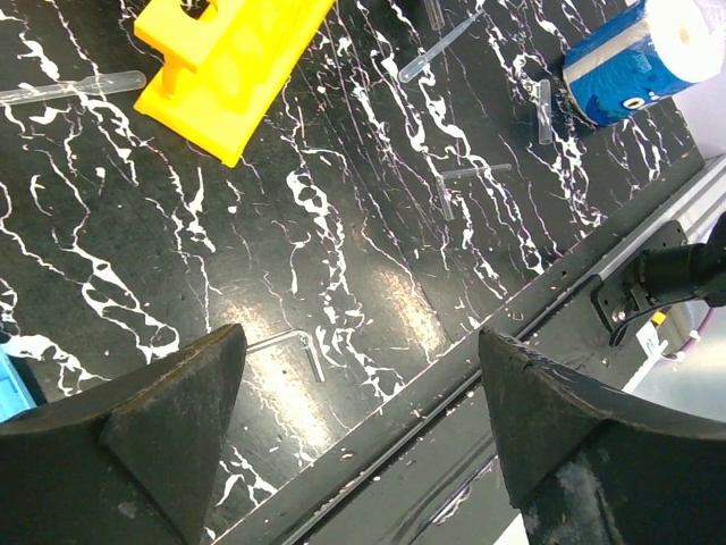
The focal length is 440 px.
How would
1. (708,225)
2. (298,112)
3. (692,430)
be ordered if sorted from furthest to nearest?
(708,225), (298,112), (692,430)

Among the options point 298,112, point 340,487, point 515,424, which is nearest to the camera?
point 515,424

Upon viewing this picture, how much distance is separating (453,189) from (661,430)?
1.266 feet

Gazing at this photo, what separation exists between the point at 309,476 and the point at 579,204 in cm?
40.8

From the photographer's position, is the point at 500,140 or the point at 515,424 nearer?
the point at 515,424

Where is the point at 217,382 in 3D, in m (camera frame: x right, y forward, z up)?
(-0.041, 0.121, -0.029)

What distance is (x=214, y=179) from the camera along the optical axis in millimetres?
334

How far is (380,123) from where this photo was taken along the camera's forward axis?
15.93 inches

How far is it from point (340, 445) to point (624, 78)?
47.2 cm

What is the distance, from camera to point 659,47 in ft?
1.423

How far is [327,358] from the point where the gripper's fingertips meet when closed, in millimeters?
209

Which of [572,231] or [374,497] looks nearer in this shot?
[374,497]

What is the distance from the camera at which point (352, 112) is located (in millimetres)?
393

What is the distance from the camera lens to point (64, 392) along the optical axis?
275mm

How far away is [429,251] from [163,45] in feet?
0.850

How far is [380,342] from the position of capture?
1.225 feet

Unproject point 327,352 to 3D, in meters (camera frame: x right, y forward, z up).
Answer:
(-0.030, 0.352, -0.060)

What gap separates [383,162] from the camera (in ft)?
1.311

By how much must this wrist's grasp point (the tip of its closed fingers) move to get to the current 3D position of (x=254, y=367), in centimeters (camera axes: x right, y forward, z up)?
(-7.9, 17.7, -4.8)

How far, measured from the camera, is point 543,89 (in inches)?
19.89

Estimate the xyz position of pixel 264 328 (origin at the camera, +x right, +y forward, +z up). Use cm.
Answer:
(-7.5, 33.4, -3.9)

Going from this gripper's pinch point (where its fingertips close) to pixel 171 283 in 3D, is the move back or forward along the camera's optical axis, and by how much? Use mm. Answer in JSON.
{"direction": "forward", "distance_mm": 162}

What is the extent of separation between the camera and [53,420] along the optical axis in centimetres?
6.7

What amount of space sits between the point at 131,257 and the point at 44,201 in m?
0.062

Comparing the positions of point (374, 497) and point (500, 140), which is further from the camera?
point (500, 140)

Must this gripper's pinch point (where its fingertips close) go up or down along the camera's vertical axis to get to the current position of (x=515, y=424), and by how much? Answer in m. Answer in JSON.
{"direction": "down", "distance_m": 0.018}

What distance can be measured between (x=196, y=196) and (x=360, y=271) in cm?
14.1
